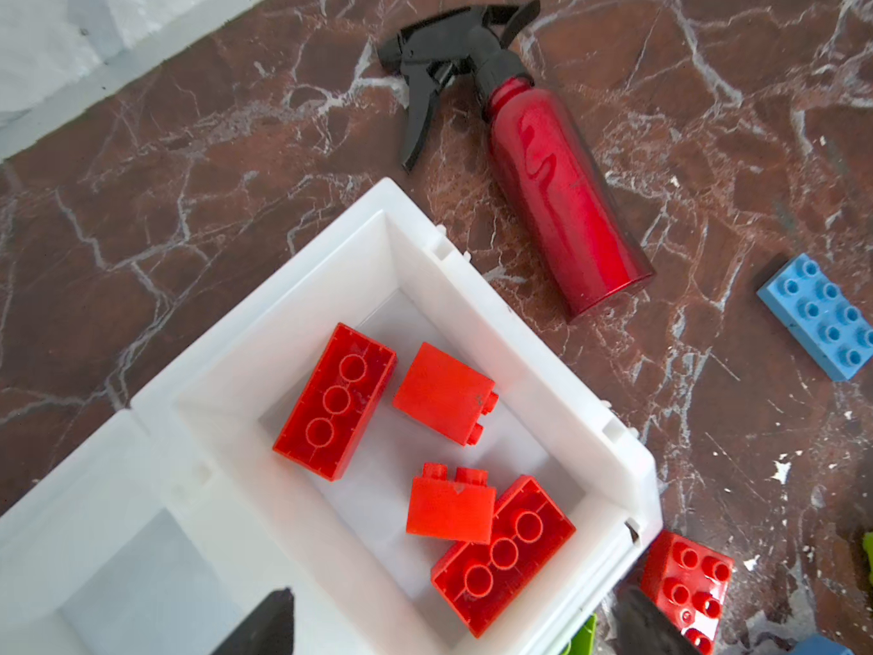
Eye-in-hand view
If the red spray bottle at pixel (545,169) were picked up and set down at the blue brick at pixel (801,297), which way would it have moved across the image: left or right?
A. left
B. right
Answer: B.
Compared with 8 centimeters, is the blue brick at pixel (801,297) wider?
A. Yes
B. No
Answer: B.
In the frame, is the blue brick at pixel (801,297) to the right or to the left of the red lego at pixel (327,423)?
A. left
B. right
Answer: B.
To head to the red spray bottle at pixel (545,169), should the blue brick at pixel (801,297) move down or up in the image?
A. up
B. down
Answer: A.
